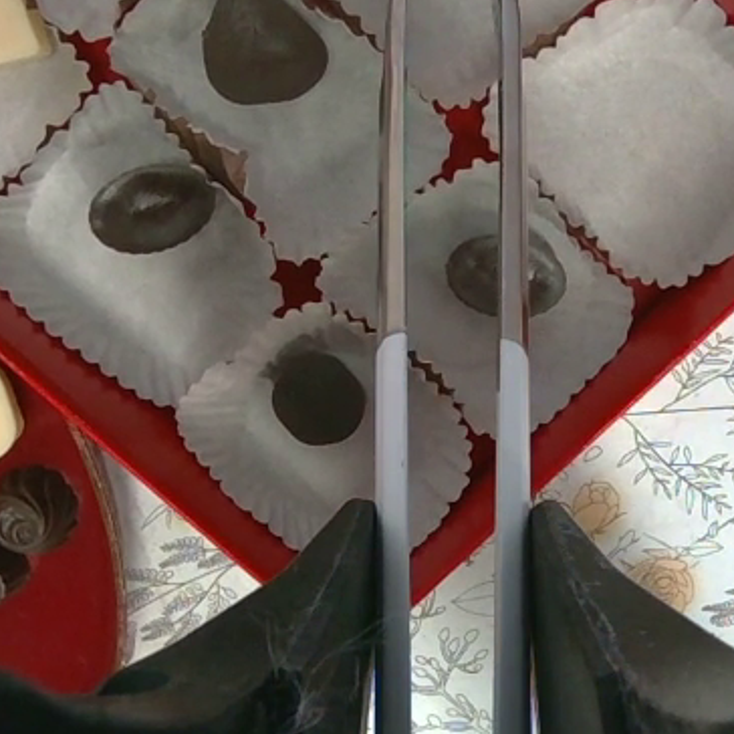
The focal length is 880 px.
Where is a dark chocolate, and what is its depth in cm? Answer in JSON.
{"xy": [263, 45], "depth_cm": 24.4}
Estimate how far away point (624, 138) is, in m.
0.270
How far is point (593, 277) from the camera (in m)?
0.267
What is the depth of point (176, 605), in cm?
30.9
